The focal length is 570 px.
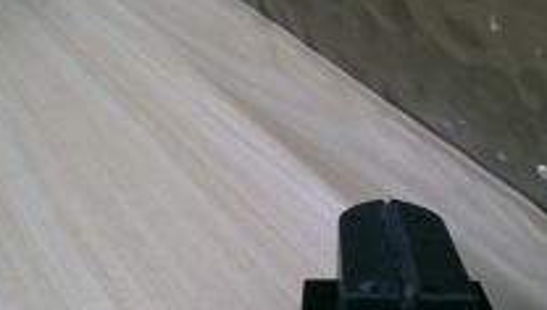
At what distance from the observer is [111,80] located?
221mm

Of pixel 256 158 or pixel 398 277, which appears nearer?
pixel 398 277

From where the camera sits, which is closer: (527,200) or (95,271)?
(527,200)

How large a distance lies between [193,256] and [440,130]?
0.262ft

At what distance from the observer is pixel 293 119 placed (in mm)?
187

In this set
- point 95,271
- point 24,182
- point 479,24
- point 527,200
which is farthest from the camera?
point 24,182

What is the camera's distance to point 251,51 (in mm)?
212

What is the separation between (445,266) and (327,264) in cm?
7.6

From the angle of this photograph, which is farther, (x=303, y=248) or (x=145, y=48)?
(x=145, y=48)

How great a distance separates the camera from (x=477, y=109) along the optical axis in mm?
141

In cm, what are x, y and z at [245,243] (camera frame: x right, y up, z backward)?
(-0.7, -2.5, -16.3)

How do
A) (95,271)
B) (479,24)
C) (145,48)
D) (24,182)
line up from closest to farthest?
(479,24), (95,271), (24,182), (145,48)

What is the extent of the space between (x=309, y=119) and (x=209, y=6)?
77 millimetres

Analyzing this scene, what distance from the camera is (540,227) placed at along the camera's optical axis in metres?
0.14

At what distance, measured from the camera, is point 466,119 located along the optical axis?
0.15m

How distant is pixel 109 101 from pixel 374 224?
0.15m

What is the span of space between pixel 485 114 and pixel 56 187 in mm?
137

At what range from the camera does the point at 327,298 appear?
0.09 m

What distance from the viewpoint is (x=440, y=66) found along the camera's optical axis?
5.64 inches

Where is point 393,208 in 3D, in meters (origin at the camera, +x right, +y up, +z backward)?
(0.021, -0.009, -0.097)

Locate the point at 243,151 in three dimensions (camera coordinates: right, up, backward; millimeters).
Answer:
(-9, 1, -184)

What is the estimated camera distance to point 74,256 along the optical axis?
17.6cm

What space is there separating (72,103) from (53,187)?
38 millimetres
